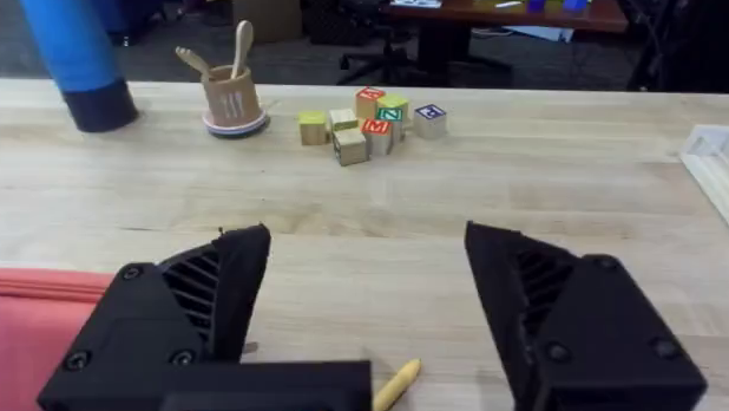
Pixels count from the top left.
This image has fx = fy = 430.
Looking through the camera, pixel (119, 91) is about 0.54 meters away.
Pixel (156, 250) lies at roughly 0.39 meters from the camera.
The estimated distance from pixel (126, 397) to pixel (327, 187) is 0.37 meters.
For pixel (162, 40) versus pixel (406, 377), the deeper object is pixel (162, 40).
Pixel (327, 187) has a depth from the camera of 0.46 meters.
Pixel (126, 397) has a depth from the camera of 0.10 meters.
